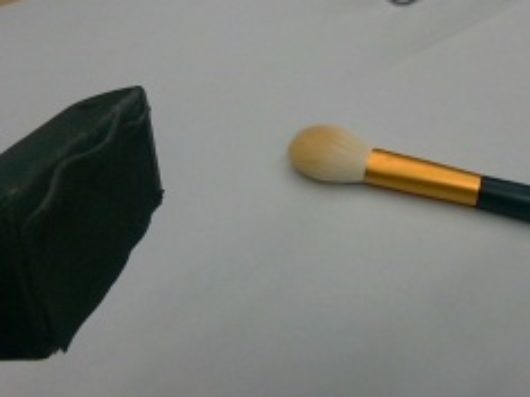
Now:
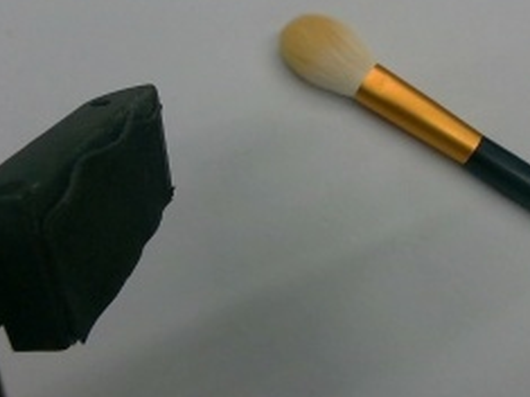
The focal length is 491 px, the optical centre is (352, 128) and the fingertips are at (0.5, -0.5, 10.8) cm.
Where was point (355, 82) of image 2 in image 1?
[360, 167]
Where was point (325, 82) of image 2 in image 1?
[335, 175]
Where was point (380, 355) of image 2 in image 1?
out of view
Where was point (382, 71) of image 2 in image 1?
[380, 152]
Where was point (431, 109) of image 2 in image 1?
[432, 169]
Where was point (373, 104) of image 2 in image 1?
[381, 181]
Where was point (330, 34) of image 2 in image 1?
[328, 135]
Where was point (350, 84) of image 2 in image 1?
[356, 170]
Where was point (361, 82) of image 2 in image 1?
[366, 165]
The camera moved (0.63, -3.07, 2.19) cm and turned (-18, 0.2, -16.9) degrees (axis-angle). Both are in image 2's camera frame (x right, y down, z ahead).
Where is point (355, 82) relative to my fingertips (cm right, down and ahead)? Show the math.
In image 1: (360, 167)
Lens distortion: small
With the camera's turn undone = (360, 167) rotated by (18, -0.2, 16.9) degrees = (370, 13)
Parallax in y = 13 - 82 = -69 px
Pixels from centre = 13 - 128 = -115 px
Depth = (focal length × move down - pixels from centre × move ahead) / parallax = (491 × (-3.07) - (-115) × 2.19) / (-69) = (-1507.37 - (-251.85)) / (-69) = -1255.52 / (-69) = 18.2 cm
Right of the camera = (x - centre x) × depth / focal length = (355 - 352) × 18.2 / 491 = 0.1 cm
Down from the camera = (y - centre y) × depth / focal length = (82 - 128) × 18.2 / 491 = -1.7 cm
Offset = (right, down, depth) - fingertips = (0.1, -1.7, 18.2) - (0.5, -0.5, 10.8) = (-0.4, -1.2, 7.4) cm
Between the fingers? no
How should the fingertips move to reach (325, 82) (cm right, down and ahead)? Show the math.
In image 1: (335, 175)
Lens distortion: small
With the camera's turn undone = (335, 175) rotated by (18, -0.2, 16.9) degrees = (343, 14)
Parallax in y = 14 - 82 = -68 px
Pixels from centre = 14 - 128 = -114 px
Depth = (focal length × move down - pixels from centre × move ahead) / parallax = (491 × (-3.07) - (-114) × 2.19) / (-68) = (-1507.37 - (-249.66)) / (-68) = -1257.71 / (-68) = 18.5 cm
Right of the camera = (x - centre x) × depth / focal length = (325 - 352) × 18.5 / 491 = -1.0 cm
Down from the camera = (y - centre y) × depth / focal length = (82 - 128) × 18.5 / 491 = -1.7 cm
Offset = (right, down, depth) - fingertips = (-1.0, -1.7, 18.5) - (0.5, -0.5, 10.8) = (-1.5, -1.2, 7.7) cm
Between the fingers? no
